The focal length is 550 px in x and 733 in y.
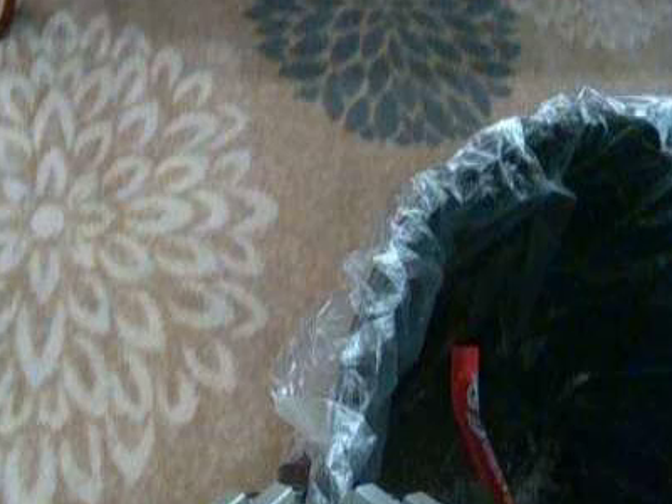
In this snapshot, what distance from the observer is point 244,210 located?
0.561 m

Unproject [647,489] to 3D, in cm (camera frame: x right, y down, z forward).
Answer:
(15.6, 9.0, 28.3)

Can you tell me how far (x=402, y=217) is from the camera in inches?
7.54

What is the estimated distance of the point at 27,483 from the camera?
1.349ft

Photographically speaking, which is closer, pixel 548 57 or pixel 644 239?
pixel 644 239

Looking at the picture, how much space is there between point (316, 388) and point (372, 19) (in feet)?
1.964

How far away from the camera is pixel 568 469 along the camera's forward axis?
308 mm

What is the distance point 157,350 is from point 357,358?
1.170 ft

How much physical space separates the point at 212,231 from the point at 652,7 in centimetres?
69.9

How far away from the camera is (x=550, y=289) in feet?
0.873

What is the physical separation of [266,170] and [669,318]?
1.339 feet

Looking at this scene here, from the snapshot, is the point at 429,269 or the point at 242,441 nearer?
the point at 429,269

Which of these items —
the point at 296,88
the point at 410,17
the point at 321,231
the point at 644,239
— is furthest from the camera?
the point at 410,17

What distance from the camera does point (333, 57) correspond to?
0.678m

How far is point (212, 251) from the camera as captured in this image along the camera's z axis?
0.534 meters

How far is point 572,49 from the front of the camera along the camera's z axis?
2.531ft

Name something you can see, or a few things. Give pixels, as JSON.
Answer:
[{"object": "small red wrapper", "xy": [481, 434]}, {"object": "thin clear plastic liner", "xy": [355, 350]}]

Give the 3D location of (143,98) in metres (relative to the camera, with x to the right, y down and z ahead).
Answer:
(-0.214, -0.127, 0.593)
